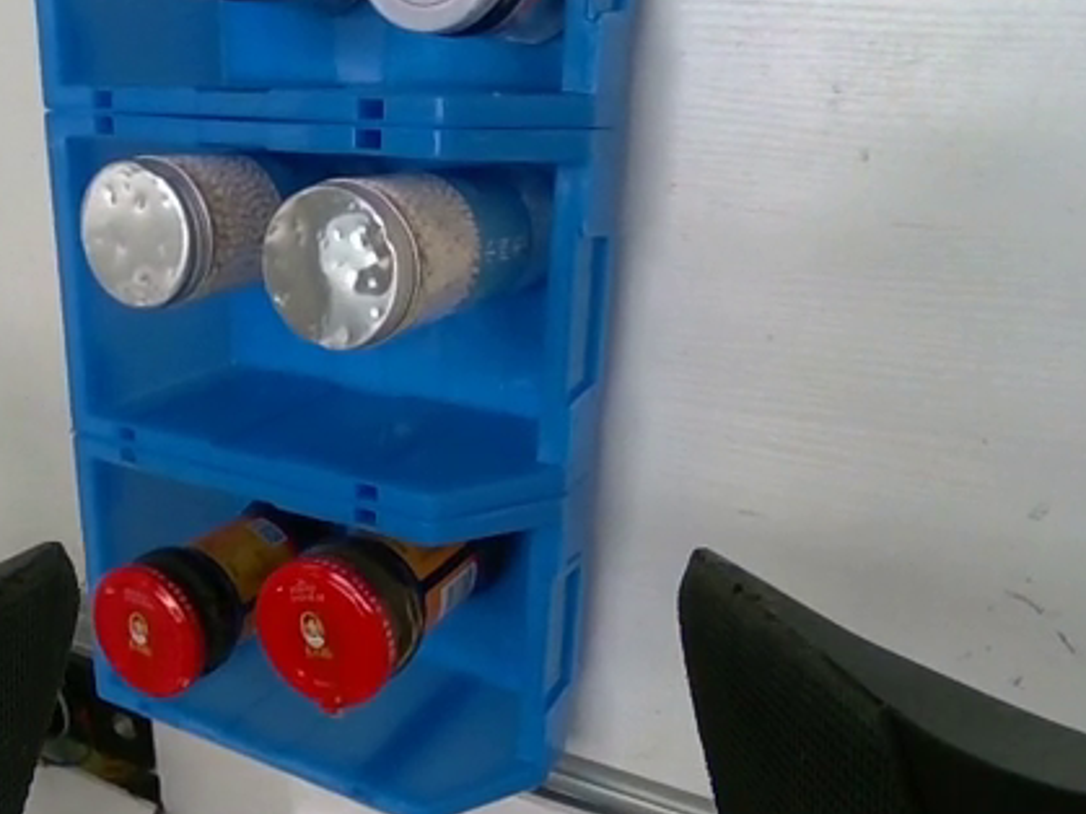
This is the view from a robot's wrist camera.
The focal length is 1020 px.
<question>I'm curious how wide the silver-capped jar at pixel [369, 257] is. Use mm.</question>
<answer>Best guess: 56mm.</answer>
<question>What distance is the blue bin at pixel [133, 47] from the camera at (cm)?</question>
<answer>Roughly 46.7cm from the viewpoint.</answer>
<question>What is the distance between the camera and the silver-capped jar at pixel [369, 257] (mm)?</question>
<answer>It's 340mm away.</answer>
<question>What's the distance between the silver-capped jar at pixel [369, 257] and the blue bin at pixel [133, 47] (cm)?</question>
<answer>It's about 21.1cm.</answer>
